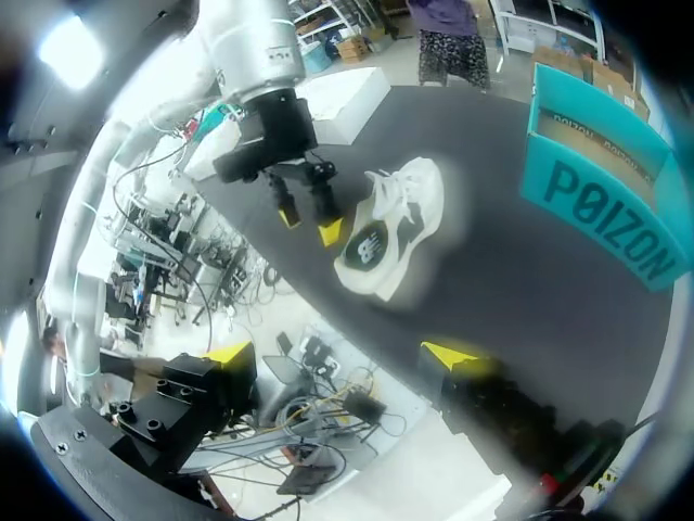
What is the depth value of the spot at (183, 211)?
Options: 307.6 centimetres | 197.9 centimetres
307.6 centimetres
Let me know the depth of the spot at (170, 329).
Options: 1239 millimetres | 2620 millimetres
2620 millimetres
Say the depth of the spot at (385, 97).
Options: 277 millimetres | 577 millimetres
577 millimetres
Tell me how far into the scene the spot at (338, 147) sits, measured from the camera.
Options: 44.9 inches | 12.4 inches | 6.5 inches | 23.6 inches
23.6 inches
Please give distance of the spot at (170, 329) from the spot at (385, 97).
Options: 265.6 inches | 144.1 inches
144.1 inches
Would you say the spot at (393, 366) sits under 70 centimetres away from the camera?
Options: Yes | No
Yes
